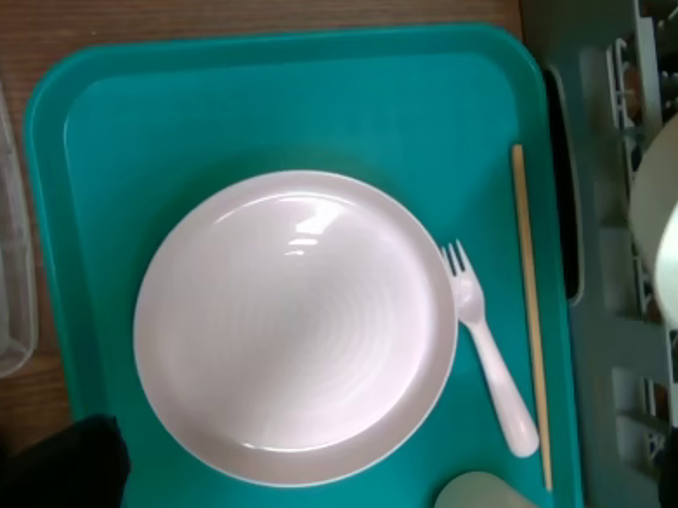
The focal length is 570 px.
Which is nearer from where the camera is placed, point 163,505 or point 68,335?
point 68,335

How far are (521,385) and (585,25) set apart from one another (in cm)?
23.1

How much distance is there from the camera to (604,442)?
34.8 centimetres

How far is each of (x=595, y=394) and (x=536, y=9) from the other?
0.25 metres

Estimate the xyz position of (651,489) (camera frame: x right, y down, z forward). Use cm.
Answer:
(18.0, 13.7, 30.9)

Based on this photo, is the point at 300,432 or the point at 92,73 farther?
the point at 300,432

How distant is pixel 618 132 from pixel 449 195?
0.11 m

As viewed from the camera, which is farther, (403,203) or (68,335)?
(403,203)

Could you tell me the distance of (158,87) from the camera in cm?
33.1

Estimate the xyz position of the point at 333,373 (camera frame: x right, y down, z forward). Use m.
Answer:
(-0.002, 0.074, 0.354)

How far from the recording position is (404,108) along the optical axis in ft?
1.15

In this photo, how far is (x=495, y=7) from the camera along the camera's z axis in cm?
35.6

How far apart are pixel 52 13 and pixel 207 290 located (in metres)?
0.17

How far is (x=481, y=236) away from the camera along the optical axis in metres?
0.36

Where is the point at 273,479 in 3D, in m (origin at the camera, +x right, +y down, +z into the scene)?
(-0.038, 0.132, 0.337)

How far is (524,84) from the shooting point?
1.150 feet

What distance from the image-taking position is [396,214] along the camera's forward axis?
1.105 feet

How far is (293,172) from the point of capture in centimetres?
32.4

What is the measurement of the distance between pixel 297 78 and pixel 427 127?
85 millimetres

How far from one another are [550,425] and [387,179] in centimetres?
20.3

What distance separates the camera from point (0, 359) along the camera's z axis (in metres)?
0.33
